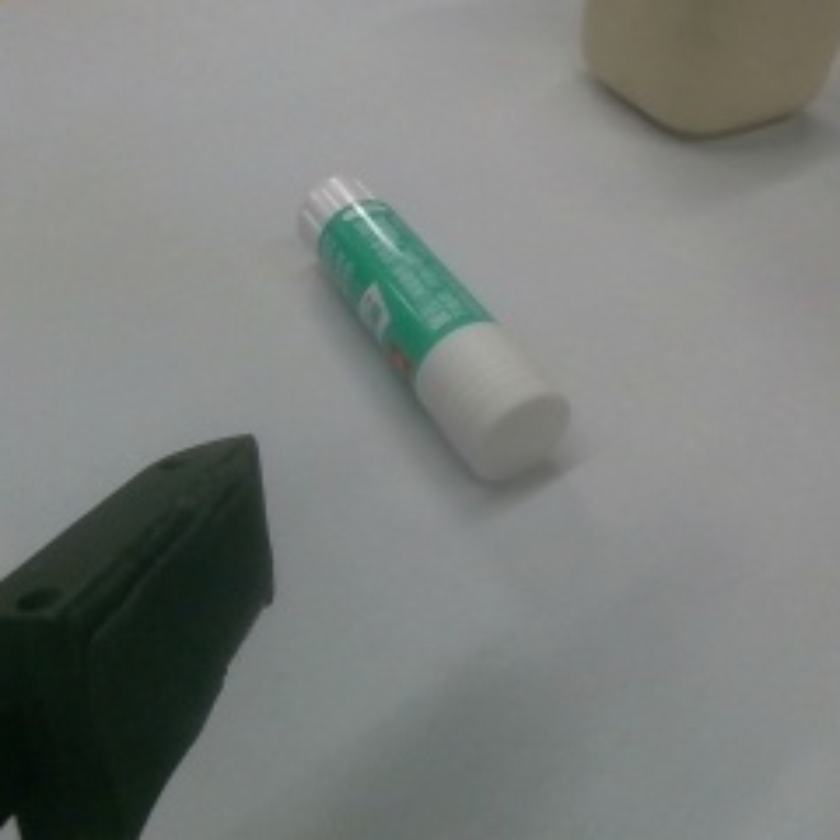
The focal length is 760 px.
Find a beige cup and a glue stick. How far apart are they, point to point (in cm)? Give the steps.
Beige cup: at (715, 64), depth ≈ 26.1 cm
Glue stick: at (495, 407), depth ≈ 15.8 cm
Gap in the image plane ≈ 14.0 cm
Depth gap = 26.1 - 15.8 = 10.3 cm
Total distance = √(gap in the image plane² + depth gap²) = √(14.0² + 10.3²) = 17.4 cm
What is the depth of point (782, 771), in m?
0.136
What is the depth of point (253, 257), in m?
0.221
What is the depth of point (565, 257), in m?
0.233
